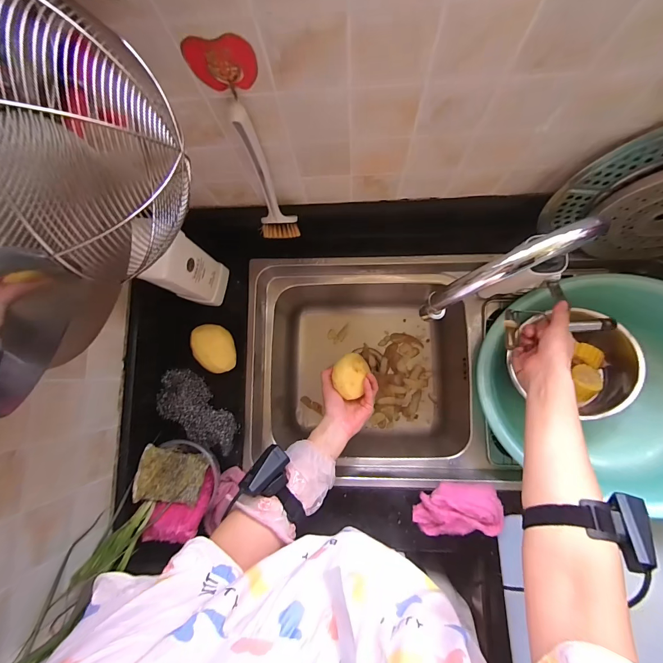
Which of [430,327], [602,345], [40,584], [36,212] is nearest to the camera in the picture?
[36,212]

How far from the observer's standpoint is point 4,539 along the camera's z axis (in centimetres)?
35.9

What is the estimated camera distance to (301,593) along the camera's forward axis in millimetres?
328

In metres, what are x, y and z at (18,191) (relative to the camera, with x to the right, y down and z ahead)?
(-0.164, -0.073, 0.175)

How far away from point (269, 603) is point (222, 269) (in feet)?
1.64

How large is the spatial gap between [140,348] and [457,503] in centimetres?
57.9

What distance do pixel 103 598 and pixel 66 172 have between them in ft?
1.21

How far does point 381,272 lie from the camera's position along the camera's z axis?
668 millimetres

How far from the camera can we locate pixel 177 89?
1.090 feet

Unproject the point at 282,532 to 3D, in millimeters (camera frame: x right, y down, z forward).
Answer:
(-62, 257, 427)

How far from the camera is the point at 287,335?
0.83m

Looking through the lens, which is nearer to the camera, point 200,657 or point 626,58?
point 200,657

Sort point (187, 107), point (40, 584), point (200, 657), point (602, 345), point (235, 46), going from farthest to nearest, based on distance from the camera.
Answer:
point (602, 345) > point (40, 584) > point (187, 107) > point (235, 46) > point (200, 657)

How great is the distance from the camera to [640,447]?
580 mm

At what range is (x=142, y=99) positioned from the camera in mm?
195

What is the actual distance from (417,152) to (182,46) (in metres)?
0.28

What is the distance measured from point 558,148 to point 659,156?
116 millimetres

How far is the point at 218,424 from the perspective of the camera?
58.2cm

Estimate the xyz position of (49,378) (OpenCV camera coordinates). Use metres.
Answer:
(-0.342, 0.057, 0.404)

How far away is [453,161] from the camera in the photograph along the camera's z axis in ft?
1.49

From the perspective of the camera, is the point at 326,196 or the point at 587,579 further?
the point at 326,196

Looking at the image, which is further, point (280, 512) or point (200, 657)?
point (280, 512)

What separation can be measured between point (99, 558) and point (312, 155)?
62.5 centimetres
